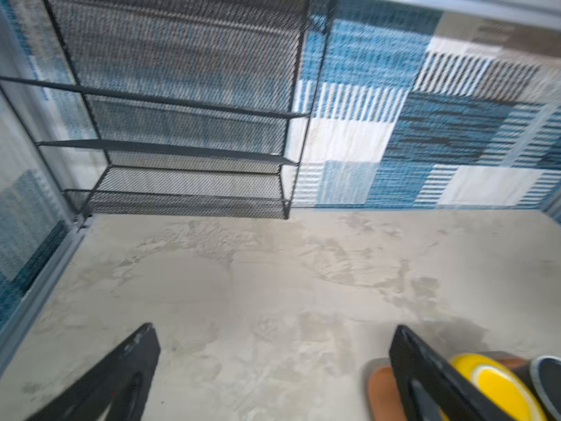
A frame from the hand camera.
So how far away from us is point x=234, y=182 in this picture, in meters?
0.482 meters, roughly.
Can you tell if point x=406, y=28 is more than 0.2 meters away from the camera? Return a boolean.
true
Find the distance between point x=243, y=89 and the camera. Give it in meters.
Roughly 0.397 meters from the viewpoint.
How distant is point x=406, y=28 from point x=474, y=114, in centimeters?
Around 25.0 centimeters, point to point.
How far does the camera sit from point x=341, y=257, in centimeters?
Estimated at 45.6 centimeters.
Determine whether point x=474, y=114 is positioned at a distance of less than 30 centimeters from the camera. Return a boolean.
false
